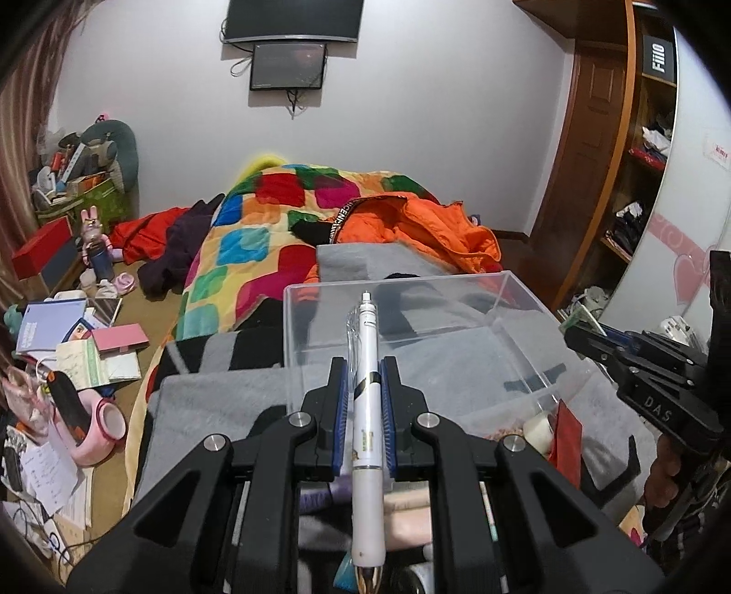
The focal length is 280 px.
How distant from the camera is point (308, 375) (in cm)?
26.1

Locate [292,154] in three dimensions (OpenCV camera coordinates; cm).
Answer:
(-43.6, -83.7, 148.5)

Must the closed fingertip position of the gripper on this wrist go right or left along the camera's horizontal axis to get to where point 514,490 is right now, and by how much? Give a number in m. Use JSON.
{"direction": "right", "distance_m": 0.036}

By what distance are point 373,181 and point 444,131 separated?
1.07m

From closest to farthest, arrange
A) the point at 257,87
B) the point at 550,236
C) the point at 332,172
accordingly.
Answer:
the point at 332,172 → the point at 257,87 → the point at 550,236

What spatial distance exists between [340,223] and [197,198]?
1.40 m

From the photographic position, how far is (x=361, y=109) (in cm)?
140.0

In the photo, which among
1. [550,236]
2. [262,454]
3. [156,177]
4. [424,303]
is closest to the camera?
[262,454]

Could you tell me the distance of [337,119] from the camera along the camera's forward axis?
141.0 cm

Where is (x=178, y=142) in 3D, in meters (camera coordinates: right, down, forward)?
(-1.103, -0.897, 1.196)

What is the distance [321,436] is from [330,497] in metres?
0.12

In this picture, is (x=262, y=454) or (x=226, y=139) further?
(x=226, y=139)

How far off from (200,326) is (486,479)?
515mm

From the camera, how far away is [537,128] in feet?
5.39

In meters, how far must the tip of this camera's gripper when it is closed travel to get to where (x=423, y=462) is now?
0.07

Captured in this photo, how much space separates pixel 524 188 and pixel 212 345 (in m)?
2.50

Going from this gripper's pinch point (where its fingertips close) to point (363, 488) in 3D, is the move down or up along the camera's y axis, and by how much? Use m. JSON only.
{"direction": "down", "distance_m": 0.025}

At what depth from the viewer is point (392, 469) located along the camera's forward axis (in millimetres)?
66

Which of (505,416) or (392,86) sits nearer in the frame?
(505,416)

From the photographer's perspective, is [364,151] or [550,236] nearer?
[364,151]

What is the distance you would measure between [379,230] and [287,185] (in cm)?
38.5

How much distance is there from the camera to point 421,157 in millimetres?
1686

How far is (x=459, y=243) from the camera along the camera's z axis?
542 mm

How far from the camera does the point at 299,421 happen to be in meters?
0.08

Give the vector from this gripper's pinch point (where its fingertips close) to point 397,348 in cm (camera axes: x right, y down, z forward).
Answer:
(3.4, 2.3, 16.8)

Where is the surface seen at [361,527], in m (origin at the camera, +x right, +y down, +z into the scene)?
(-0.001, 0.068, 0.061)

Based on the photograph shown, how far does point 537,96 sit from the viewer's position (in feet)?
4.77
